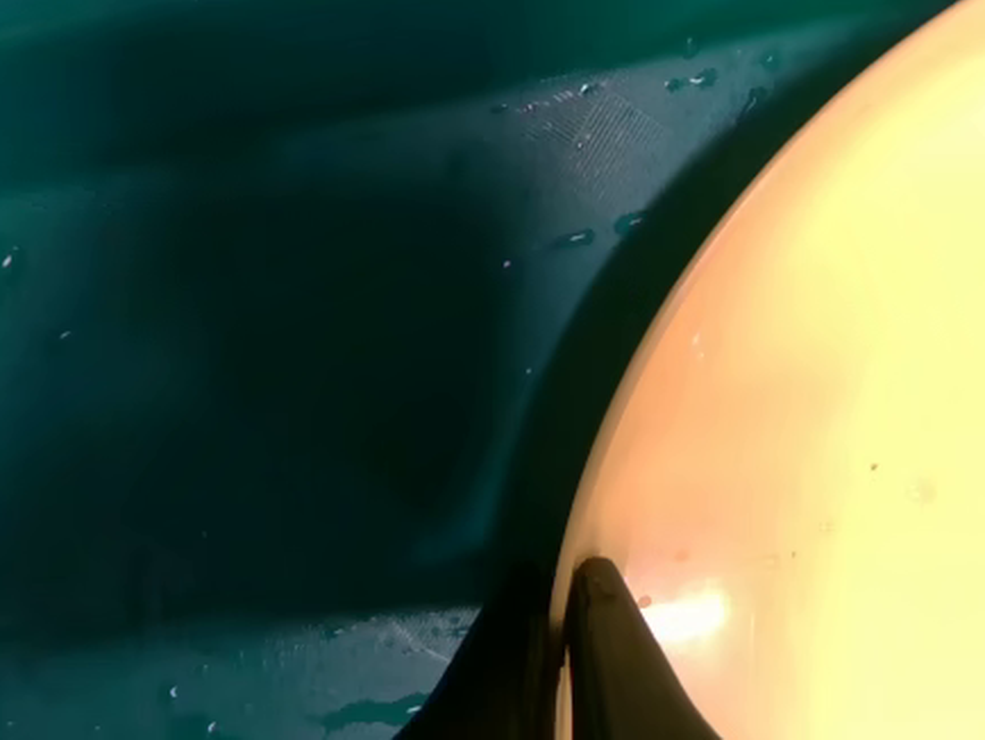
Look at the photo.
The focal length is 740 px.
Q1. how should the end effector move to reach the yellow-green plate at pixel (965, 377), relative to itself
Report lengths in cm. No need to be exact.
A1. right 6, up 2, forward 2

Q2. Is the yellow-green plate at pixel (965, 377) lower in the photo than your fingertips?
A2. no

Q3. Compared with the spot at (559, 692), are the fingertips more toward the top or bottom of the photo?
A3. top

